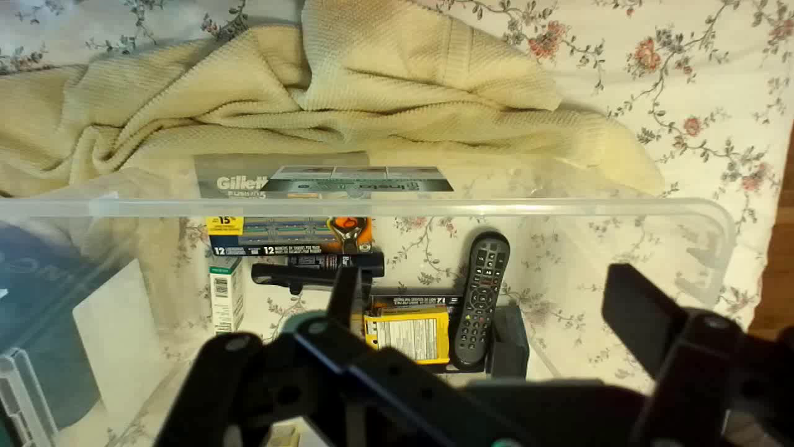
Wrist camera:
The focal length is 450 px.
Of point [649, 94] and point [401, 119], point [649, 94] is lower.
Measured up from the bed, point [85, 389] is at 186 millimeters.
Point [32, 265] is 85 millimeters above the bed.
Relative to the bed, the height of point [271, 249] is 0 millimeters.
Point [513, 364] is 74 millimeters above the bed.
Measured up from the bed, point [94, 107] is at 21 millimeters.
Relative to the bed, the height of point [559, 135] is 28 millimeters.
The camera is 527 millimeters above the bed.
